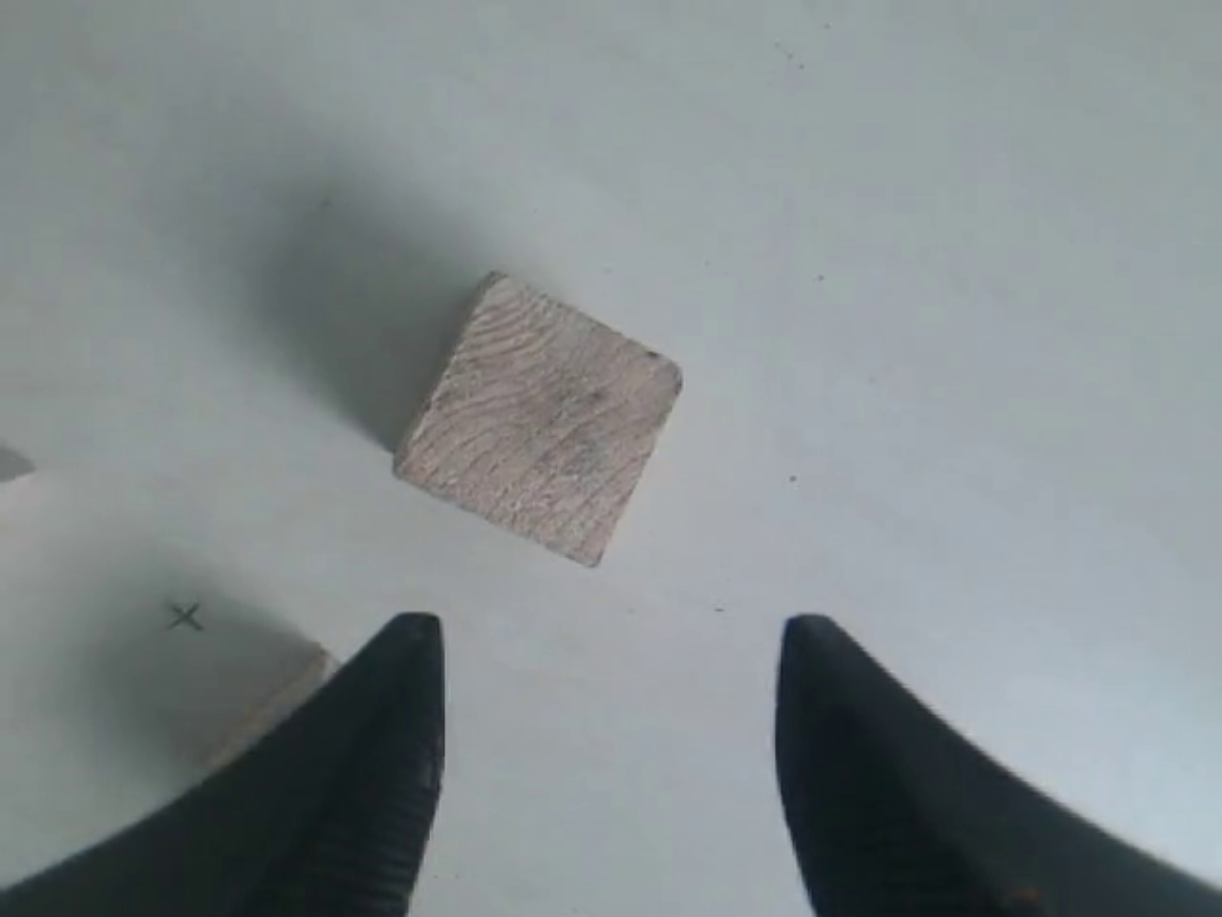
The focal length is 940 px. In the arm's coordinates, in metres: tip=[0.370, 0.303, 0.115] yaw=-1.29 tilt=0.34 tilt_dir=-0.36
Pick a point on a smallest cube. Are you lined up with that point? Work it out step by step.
Smallest cube: pixel (537, 428)
Going straight down, the gripper lands at: (520, 538)
Offset right in the picture ≈ 0.004 m
Offset up in the picture ≈ 0.024 m
Picture right, in the arm's axes = (cos(yaw), sin(yaw)) = (cos(-1.29), sin(-1.29)) = (0.277, -0.961)
Picture up, in the arm's axes = (-sin(yaw), cos(yaw)) = (0.961, 0.277)
Move = offset right × picture right + offset up × picture up = 0.004 × (0.277, -0.961) + 0.024 × (0.961, 0.277) = (0.024, 0.003) m
Goal = tip + move = (0.370, 0.303) + (0.024, 0.003) = (0.394, 0.306) m
Distance to move = √(0.024² + 0.003²) = 0.024 m
Lined up (within 0.02 m)? 0.024 ≥ 0.02, so no
